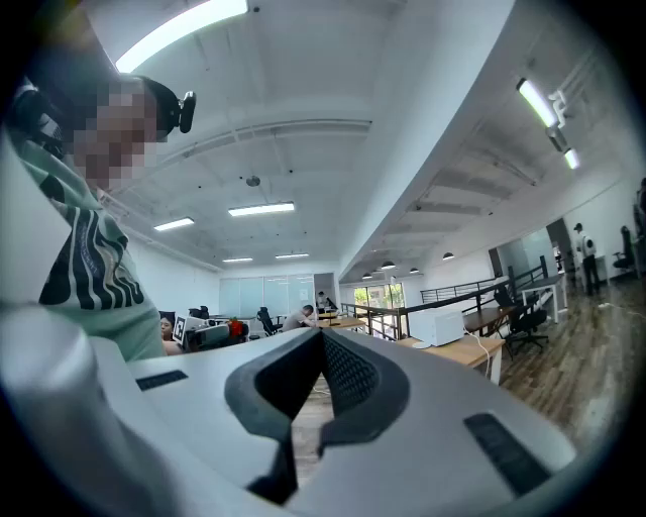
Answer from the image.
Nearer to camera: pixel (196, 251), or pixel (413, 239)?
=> Pixel (196, 251) sits closer.
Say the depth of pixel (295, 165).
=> It's 2.62 metres away.
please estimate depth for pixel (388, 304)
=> The depth is 7.46 metres.
